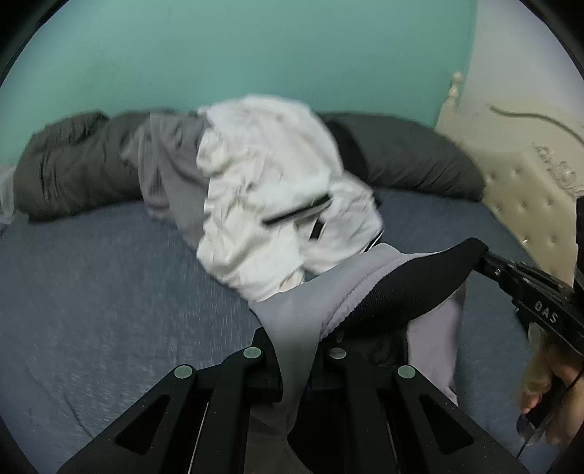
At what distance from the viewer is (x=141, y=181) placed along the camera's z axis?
41.5cm

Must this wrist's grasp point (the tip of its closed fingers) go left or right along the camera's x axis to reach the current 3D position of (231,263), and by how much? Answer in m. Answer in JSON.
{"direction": "left", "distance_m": 0.088}

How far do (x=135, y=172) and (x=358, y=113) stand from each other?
828 millimetres

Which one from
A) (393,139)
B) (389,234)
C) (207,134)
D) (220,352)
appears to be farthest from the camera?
(393,139)

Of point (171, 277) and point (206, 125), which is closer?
point (171, 277)

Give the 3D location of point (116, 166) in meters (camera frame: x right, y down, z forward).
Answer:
(-0.413, -0.191, 0.380)

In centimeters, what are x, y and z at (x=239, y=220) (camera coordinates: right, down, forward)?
(-8.2, -4.1, 33.9)

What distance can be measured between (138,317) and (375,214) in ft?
1.650

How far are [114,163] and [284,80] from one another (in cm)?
63.0

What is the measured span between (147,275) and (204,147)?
0.285 metres

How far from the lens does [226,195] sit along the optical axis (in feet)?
1.343

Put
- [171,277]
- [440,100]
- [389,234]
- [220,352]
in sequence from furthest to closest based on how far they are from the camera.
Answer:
[440,100], [389,234], [171,277], [220,352]

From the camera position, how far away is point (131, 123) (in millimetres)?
428

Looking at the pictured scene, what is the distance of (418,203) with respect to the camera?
2.141 ft

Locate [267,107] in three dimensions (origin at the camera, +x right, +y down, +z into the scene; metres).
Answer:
(-0.059, -0.332, 0.452)

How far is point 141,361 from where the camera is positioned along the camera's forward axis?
231mm

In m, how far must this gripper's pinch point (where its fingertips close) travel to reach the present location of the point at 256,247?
0.209

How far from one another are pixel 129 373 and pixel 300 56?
38.34 inches

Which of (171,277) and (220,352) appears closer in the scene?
(220,352)

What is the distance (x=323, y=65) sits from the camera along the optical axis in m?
0.622

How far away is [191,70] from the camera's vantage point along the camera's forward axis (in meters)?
0.545

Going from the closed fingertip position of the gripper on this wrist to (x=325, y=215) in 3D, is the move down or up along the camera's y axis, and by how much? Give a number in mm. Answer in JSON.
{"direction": "up", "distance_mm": 95}

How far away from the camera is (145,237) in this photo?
39.2 centimetres

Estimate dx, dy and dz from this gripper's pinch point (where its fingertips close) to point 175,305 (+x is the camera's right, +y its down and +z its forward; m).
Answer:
(-0.182, 0.056, 0.178)

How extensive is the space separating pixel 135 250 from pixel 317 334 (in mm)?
419

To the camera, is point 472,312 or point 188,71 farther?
point 188,71

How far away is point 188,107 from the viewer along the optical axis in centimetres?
64.2
